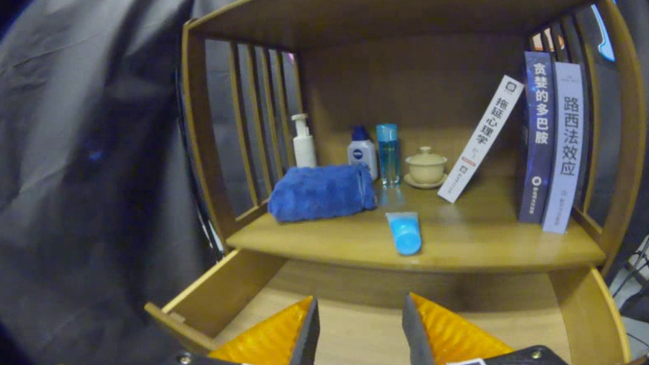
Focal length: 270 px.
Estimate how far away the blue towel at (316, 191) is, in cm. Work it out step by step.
Physical size ≈ 16.4 cm
Endpoints: (270, 196), (372, 187)
Size in pixels = √((372 − 270)² + (196 − 187)²) = 102 px
Distance from the camera = focal length × physical size ÷ size in pixels = 270 × 16.4 ÷ 102 = 43.4 cm
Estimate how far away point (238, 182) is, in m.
0.731
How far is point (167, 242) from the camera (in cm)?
61.3
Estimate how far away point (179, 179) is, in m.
0.648
